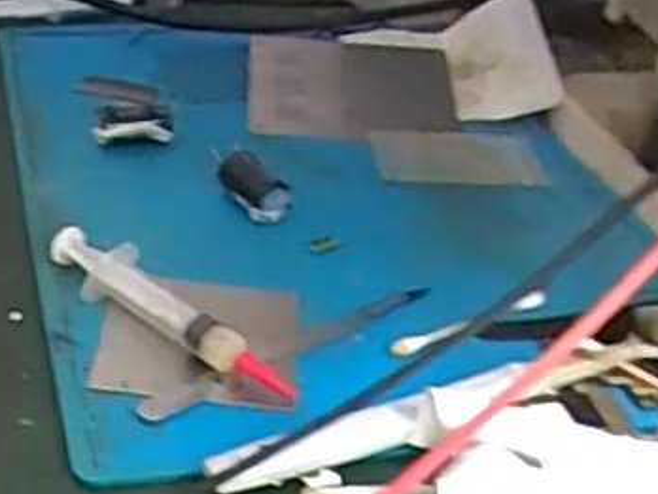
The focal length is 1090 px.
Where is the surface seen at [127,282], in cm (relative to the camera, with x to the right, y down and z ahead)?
(-7.0, 1.2, 37.5)

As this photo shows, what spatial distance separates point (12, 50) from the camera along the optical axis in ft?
1.87

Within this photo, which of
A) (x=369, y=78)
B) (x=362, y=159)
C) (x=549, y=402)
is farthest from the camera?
(x=369, y=78)

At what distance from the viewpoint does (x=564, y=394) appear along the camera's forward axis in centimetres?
36.1

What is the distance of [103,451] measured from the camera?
0.32 m

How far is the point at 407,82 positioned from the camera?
1.805 feet

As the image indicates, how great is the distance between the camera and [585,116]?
508mm

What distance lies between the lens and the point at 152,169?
0.48m

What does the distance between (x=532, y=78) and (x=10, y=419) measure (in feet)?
0.98

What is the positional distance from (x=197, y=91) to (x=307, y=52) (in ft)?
0.19

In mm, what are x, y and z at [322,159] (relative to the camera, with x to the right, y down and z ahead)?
(-4, -38, 492)

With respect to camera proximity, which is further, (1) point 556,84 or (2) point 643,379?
(1) point 556,84

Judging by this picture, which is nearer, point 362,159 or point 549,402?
point 549,402

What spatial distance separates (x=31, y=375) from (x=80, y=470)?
4.6 centimetres

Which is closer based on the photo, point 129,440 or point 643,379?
point 129,440

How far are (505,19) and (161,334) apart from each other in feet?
0.86

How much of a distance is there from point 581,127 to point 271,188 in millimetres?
157

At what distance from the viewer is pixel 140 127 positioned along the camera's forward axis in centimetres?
46.9

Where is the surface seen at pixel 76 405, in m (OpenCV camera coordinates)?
(-0.079, 0.050, 0.333)

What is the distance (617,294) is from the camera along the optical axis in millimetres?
262

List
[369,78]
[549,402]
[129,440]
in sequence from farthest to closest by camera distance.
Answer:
[369,78] → [549,402] → [129,440]

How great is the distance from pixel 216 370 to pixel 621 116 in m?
0.24

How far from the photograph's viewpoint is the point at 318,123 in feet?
1.74
